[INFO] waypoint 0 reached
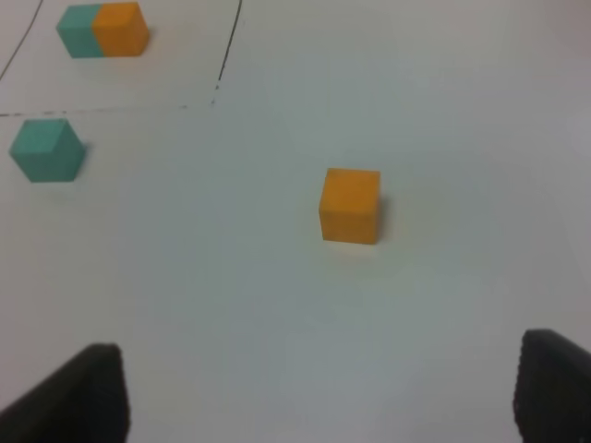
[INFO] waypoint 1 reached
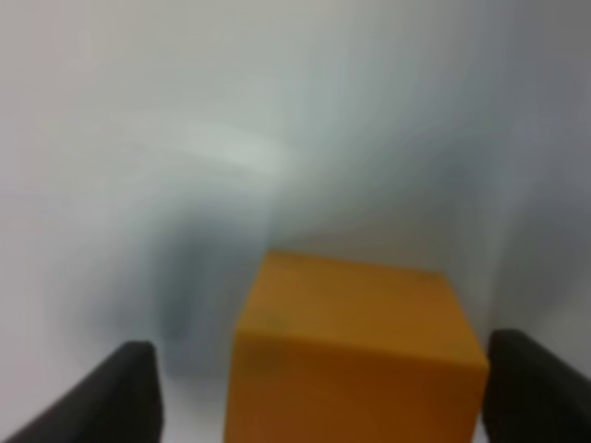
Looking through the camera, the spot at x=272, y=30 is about 112 mm away.
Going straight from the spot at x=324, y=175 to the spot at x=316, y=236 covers 13 mm.
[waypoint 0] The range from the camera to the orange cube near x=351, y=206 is 394 mm.
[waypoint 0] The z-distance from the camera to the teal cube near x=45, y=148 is 473 mm.
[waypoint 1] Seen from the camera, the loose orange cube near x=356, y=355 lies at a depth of 92 mm.
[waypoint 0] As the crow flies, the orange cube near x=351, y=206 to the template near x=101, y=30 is 347 mm.
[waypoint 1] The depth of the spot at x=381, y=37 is 110 mm.
